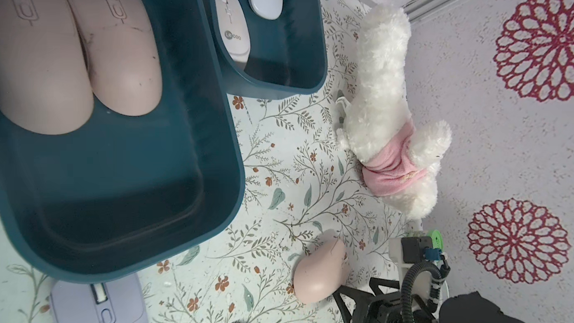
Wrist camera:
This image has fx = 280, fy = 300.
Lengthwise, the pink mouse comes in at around 87 millimeters.
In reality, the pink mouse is 61 millimeters wide.
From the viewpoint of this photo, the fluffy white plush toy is 410 millimeters away.
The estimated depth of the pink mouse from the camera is 385 millimeters.
